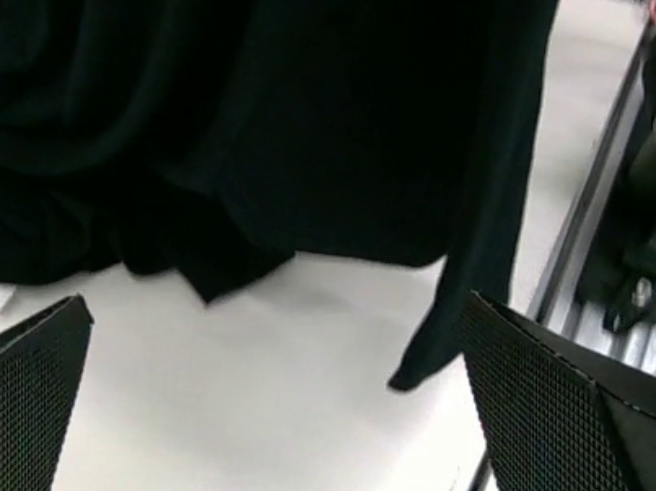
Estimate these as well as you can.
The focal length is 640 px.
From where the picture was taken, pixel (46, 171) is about 0.441 m away.
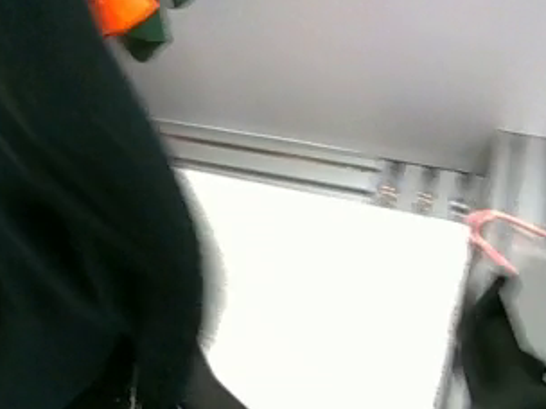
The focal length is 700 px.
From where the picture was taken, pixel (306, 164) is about 0.663 m away.
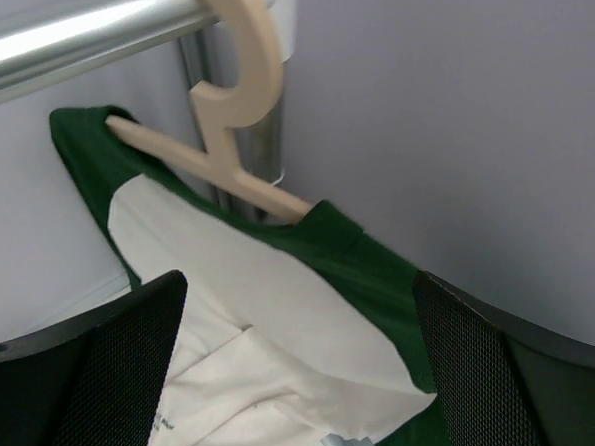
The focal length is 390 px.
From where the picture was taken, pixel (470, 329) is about 0.099 m away.
